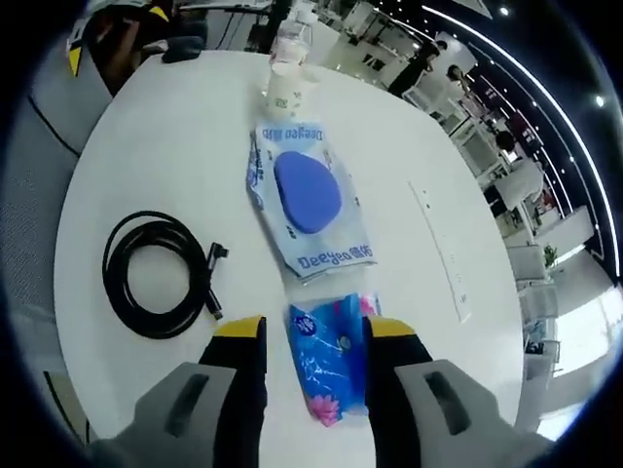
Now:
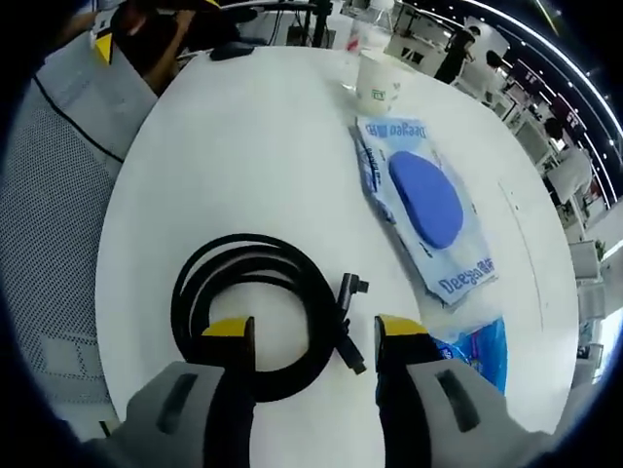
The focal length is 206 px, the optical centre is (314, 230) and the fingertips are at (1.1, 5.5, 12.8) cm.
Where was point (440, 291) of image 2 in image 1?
[296, 265]
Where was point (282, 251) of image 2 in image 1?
[173, 224]
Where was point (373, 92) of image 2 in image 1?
[276, 100]
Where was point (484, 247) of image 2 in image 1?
[362, 235]
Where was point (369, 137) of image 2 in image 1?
[263, 140]
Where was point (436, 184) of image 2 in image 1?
[318, 179]
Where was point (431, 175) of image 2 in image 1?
[316, 171]
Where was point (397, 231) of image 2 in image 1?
[264, 215]
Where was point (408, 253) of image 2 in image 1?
[270, 233]
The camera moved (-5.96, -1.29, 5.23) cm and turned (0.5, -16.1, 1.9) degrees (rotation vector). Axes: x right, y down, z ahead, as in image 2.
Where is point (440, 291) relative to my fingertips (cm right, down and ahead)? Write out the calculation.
Same point in image 1: (296, 265)
Lens distortion: too large to triangulate
Depth by eye ≈ 13.3 cm
Right of the camera ≈ 9.7 cm
Down from the camera ≈ 4.7 cm
Offset = (right, down, depth) - fingertips = (9.7, 4.7, 13.3) - (1.1, 5.5, 12.8) = (8.6, -0.8, 0.5) cm
Would closing now pinch that exact spot? no
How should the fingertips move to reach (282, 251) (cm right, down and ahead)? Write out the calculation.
Same point in image 1: (173, 224)
Lens distortion: too large to triangulate
Depth by eye ≈ 13.7 cm
Right of the camera = (x - centre x) · depth / focal length = (282 - 314) · 13.7 / 206 = -2.1 cm
Down from the camera = (y - centre y) · depth / focal length = (251 - 230) · 13.7 / 206 = 1.4 cm
Offset = (right, down, depth) - fingertips = (-2.1, 1.4, 13.7) - (1.1, 5.5, 12.8) = (-3.2, -4.1, 0.9) cm
Would closing now pinch that exact spot? no
